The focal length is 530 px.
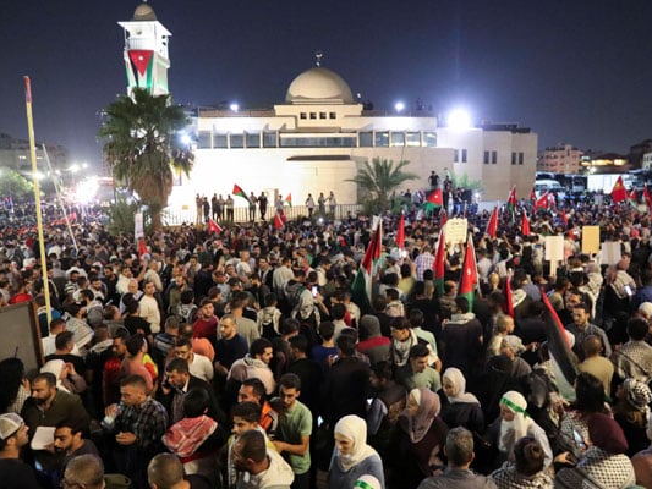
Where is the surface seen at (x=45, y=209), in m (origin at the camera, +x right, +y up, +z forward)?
(-21.62, 2.70, 42.11)

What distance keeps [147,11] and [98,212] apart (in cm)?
1898

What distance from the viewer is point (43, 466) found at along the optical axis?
13.8 feet

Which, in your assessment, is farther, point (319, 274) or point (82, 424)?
point (319, 274)

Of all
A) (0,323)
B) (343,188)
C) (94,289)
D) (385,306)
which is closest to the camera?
(0,323)

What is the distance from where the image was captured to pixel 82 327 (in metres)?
6.68

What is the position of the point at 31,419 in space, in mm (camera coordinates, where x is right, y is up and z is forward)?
(-2397, -1430, 4442)

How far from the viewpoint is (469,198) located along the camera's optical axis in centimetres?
3430

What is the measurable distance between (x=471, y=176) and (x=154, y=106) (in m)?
29.8

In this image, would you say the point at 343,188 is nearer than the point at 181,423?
No

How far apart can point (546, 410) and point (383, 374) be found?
59.3 inches

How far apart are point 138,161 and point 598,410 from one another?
24056 mm

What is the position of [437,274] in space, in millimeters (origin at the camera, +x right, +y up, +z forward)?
(1968, -527, 9310)

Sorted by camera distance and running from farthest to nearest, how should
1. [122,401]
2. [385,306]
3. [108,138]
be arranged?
[108,138], [385,306], [122,401]

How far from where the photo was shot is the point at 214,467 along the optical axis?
13.1 ft

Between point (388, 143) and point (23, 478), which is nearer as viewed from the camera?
point (23, 478)

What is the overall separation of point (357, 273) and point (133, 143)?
19.3 metres

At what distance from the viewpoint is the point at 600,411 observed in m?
3.94

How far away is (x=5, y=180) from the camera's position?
73512mm

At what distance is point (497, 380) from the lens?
503cm

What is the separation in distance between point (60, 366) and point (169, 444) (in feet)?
7.09

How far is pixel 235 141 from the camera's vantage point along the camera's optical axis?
42.6m

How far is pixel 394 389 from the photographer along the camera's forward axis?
4.69 meters
